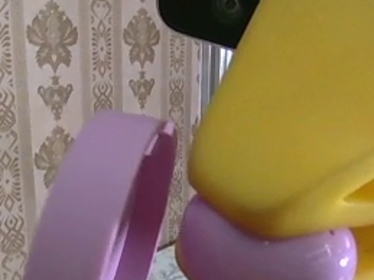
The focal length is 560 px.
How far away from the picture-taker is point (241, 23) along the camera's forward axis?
0.15 m

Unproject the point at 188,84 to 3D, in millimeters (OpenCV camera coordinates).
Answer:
(4, -79, 839)

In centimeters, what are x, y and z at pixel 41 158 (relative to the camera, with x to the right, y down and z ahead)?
(-16.0, 2.2, 64.4)

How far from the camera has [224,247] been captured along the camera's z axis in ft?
0.20

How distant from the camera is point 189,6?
0.16 m

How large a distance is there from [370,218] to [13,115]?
0.59 m

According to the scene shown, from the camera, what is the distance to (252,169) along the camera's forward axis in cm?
6.0

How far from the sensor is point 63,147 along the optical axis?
0.67 m

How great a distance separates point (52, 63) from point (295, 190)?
0.61 meters

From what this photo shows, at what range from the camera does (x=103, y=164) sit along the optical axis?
6.0 centimetres

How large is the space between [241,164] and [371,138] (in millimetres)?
14

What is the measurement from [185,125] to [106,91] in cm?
16.8

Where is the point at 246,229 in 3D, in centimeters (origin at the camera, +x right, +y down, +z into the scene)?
(0.6, 1.0, 6.0)

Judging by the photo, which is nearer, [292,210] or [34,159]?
[292,210]

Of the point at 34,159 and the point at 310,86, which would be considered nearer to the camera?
the point at 310,86

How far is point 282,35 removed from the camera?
0.06 m

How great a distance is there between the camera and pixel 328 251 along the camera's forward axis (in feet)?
0.19

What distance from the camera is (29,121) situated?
0.63 metres

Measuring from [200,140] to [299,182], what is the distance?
0.53 inches
